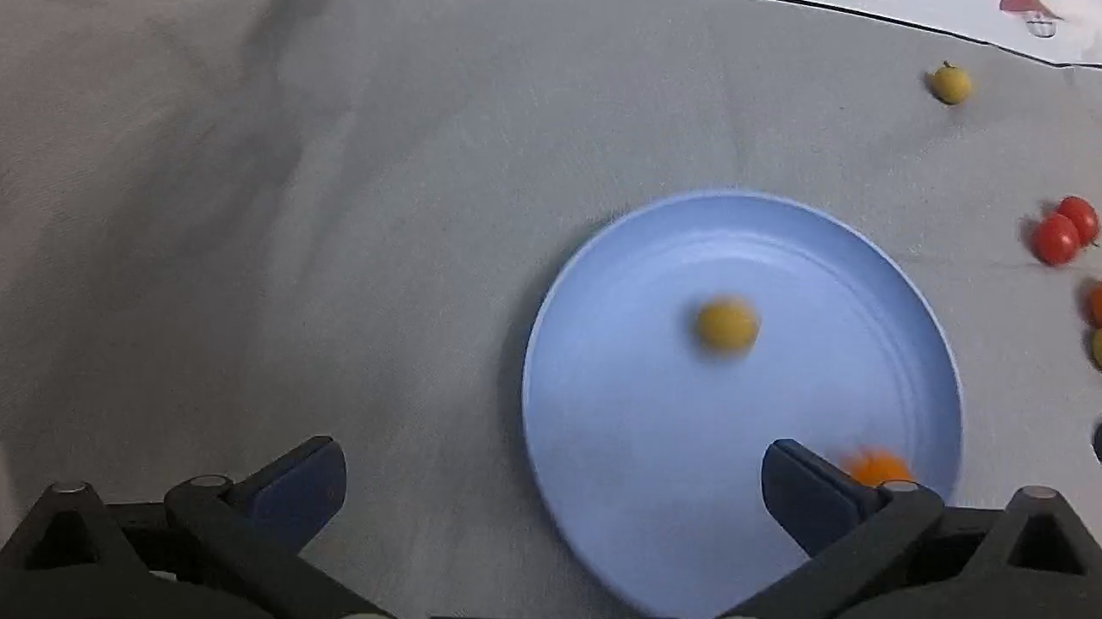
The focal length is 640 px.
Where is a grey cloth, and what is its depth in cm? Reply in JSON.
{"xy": [277, 189], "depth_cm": 28.3}
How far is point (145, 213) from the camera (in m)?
0.190
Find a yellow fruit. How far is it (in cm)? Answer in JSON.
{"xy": [952, 85], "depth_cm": 34.9}
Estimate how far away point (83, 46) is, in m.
0.168
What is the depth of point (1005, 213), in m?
0.320
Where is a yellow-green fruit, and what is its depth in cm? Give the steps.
Location: (727, 322)
Endpoints: (695, 325), (759, 325)
Apparent size = 759 − 695 = 64 px
True size ≈ 2.8 cm
Distance from the camera = focal length × true size / apparent size = 640 × 2.8 / 64 = 28.0 cm
